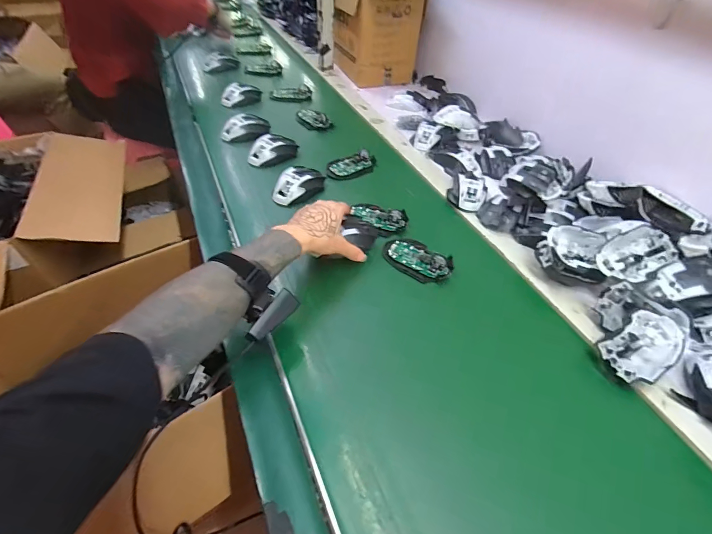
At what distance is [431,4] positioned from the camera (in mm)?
969

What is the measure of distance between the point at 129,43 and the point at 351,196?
120.1cm

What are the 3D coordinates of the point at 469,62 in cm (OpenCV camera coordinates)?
(29.2, -52.8, 94.2)

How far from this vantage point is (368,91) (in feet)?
3.48

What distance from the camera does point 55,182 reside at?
0.87 metres

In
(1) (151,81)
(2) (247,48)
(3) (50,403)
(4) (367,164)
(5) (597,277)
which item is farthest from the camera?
(1) (151,81)

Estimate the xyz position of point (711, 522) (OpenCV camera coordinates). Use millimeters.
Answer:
(367, 264, 377)

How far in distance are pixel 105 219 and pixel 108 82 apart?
0.79 metres

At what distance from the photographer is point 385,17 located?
98.3 cm

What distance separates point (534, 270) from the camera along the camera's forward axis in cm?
60.4

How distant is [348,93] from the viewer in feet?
3.47

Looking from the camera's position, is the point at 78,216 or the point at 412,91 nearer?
the point at 78,216

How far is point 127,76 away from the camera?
1.38 m

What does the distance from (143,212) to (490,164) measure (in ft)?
4.00

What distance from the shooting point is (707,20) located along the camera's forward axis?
1.735ft

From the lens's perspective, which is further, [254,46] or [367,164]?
[254,46]

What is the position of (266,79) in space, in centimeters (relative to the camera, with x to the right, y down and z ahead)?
(-27.5, -57.9, 112.6)

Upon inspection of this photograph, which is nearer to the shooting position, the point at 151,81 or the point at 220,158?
the point at 220,158

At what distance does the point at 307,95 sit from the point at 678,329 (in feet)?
3.16

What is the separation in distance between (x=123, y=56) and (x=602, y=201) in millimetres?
1591

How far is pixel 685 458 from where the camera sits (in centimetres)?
41.4

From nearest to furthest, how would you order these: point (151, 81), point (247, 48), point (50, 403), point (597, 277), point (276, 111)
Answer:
point (50, 403) → point (597, 277) → point (276, 111) → point (247, 48) → point (151, 81)

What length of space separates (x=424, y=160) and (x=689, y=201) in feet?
1.59
